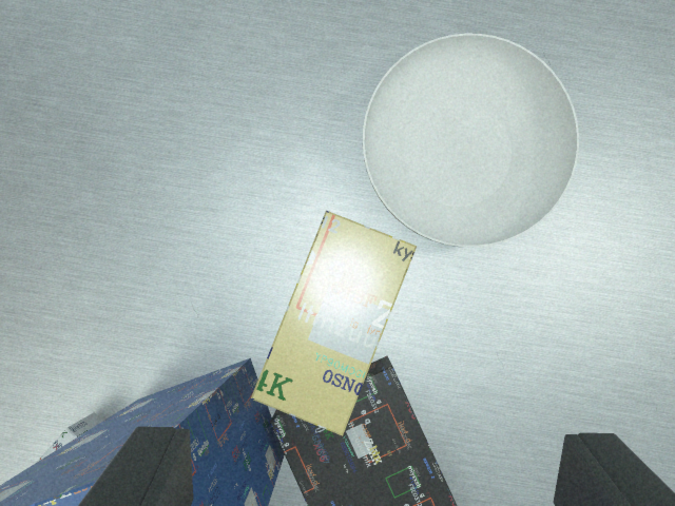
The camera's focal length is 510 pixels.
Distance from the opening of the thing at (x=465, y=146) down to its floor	4 centimetres
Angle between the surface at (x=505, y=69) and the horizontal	52°
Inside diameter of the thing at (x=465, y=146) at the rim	13 centimetres
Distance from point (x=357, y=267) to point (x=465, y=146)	20 centimetres
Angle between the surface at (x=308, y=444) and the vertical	90°
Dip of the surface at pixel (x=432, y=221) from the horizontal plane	37°
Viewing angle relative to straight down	2°
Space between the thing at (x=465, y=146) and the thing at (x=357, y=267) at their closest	2 centimetres
